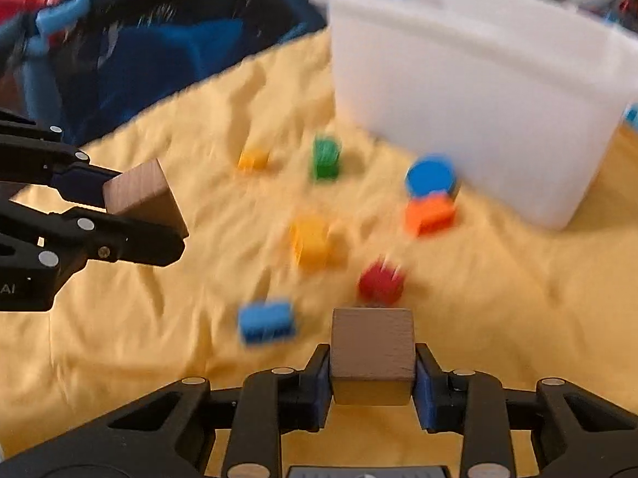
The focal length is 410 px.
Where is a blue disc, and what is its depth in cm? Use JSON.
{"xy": [432, 174], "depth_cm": 31.3}
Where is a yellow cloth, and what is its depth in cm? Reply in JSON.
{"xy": [633, 302], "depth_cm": 25.4}
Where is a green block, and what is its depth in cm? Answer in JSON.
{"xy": [326, 149], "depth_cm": 32.2}
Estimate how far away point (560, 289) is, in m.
0.26
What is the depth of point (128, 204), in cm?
14.1
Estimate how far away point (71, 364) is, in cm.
20.2
